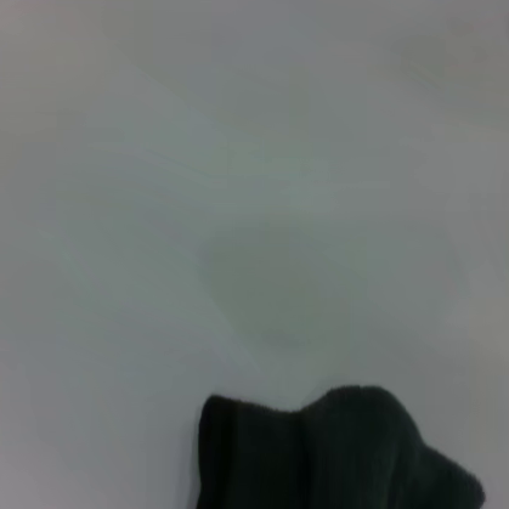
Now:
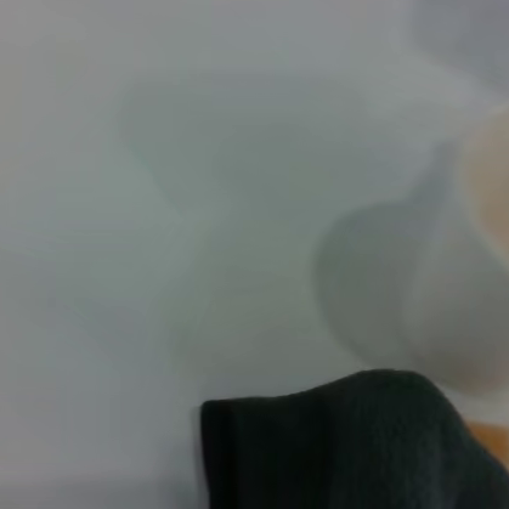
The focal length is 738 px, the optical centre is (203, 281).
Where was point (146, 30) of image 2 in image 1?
out of view
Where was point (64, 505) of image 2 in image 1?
[345, 98]
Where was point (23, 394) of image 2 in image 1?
[318, 48]
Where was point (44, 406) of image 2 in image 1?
[331, 55]
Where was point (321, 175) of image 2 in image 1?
out of view
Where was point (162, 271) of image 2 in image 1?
[403, 8]
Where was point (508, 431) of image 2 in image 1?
out of view
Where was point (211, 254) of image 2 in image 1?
[436, 5]
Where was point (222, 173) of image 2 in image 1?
out of view
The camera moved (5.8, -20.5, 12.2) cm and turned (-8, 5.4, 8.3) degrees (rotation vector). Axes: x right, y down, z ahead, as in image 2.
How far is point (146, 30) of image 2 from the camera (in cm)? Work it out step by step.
Same point in image 1: out of view, so can't triangulate
Depth ≈ 30.5 cm
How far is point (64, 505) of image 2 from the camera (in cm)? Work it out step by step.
Same point in image 1: (345, 98)
Lens distortion: small
Without the rotation = (345, 98) rotated by (8, -5.4, -8.3) degrees = (243, -27)
Shift in y = -27 - 505 = -532 px
Pixels from centre = -27 - 281 = -308 px
Depth = (focal length × move down - pixels from centre × move ahead) / shift = (738 × (-20.5) - (-308) × 12.2) / (-532) = (-15129 - (-3757.6)) / (-532) = -11371.4 / (-532) = 21.4 cm
